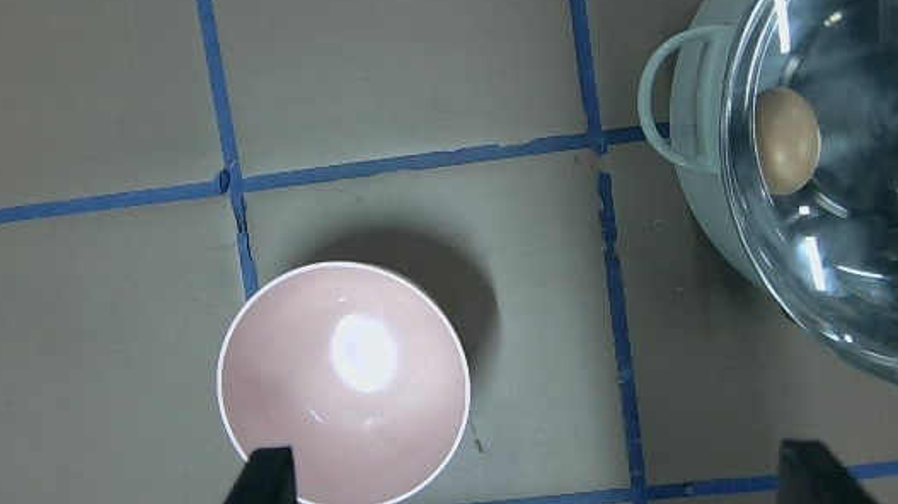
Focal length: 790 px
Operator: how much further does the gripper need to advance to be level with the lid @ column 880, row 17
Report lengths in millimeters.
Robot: 309 millimeters
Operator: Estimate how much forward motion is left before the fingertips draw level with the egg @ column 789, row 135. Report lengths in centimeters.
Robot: 27.0 centimeters
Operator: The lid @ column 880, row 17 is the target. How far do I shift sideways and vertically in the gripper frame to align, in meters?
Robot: 0.220 meters to the right / 0.118 meters up
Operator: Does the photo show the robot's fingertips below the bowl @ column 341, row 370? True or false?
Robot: True
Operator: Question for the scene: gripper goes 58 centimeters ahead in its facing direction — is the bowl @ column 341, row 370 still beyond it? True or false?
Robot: False
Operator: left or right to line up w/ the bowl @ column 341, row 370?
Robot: Left
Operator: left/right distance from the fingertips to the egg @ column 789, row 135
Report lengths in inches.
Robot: 6.1 inches to the right
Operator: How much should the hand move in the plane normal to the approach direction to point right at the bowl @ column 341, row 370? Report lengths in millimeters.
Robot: 100 millimeters to the left / 108 millimeters down
